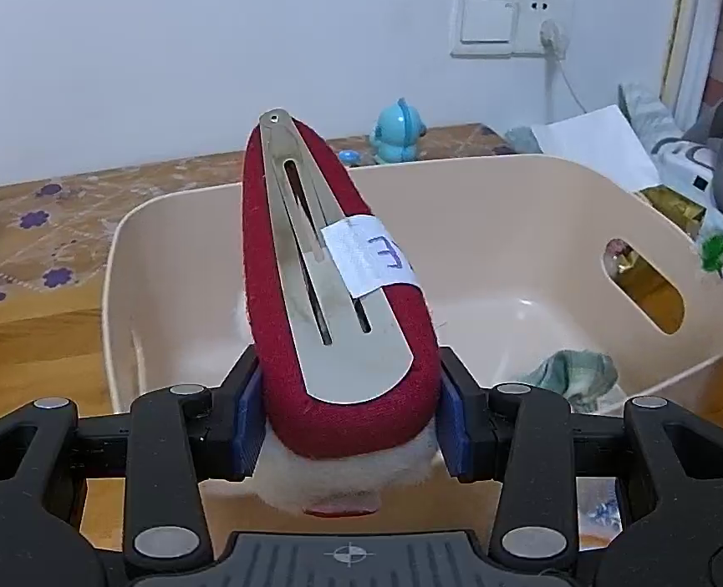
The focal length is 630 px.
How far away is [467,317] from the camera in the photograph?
1.426ft

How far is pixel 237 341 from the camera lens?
393mm

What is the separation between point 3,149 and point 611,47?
768 millimetres

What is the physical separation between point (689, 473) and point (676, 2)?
0.91 meters

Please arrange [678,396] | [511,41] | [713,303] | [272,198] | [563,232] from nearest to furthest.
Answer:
[272,198], [678,396], [713,303], [563,232], [511,41]

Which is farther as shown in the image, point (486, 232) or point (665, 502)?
point (486, 232)

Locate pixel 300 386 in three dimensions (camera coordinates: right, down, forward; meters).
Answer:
(-0.012, 0.018, 0.121)

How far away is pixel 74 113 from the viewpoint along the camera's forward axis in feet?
1.81

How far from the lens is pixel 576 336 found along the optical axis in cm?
41.8

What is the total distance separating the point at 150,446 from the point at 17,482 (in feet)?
0.07

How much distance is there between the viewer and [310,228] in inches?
5.76

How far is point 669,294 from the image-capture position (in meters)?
0.47

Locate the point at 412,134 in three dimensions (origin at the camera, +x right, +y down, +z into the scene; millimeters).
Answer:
(51, -155, 599)

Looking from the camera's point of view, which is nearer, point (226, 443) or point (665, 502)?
point (665, 502)

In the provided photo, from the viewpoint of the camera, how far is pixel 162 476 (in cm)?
7.8

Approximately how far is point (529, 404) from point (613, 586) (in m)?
0.05

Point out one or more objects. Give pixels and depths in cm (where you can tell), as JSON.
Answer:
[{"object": "beige basin", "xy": [721, 333]}, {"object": "red hair clip", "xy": [328, 283], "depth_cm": 13.7}, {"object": "blue toy", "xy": [399, 129], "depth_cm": 59.4}, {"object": "green cloth", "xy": [574, 376], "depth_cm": 30.8}, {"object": "wooden table", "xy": [17, 333], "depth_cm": 39.7}]

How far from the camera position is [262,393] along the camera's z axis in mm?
124
